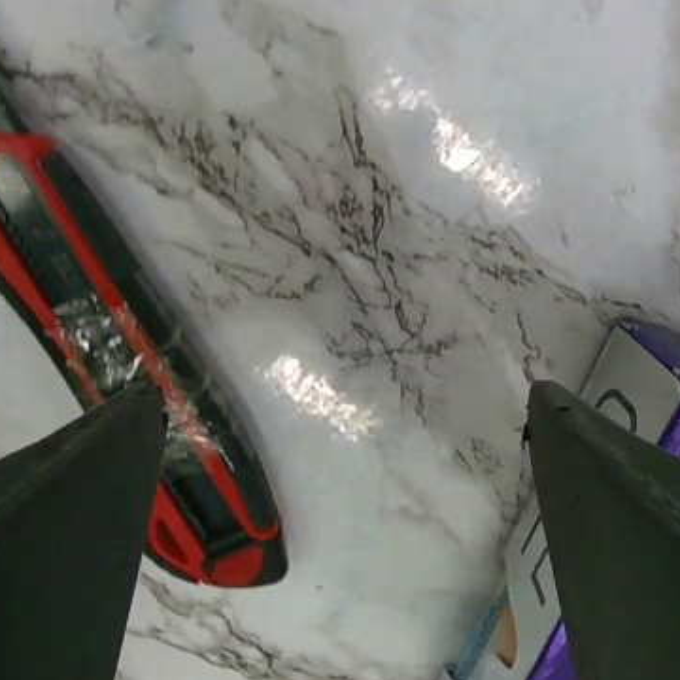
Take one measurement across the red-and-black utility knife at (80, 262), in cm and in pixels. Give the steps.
Real size ≈ 3.3 cm
Edges: (11, 303), (122, 238)
Size in pixels = sqrt((122 - 11)^2 + (303 - 238)^2) = 129 px
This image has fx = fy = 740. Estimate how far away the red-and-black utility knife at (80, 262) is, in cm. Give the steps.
Depth = focal length * real size / size in pixels = 740 * 3.3 / 129 = 18.9 cm
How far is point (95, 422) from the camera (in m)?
0.120
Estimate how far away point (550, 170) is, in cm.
20.6
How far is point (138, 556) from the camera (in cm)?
13.2
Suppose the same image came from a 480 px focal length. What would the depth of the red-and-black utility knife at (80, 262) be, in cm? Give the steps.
Depth = focal length * real size / size in pixels = 480 * 3.3 / 129 = 12.3 cm
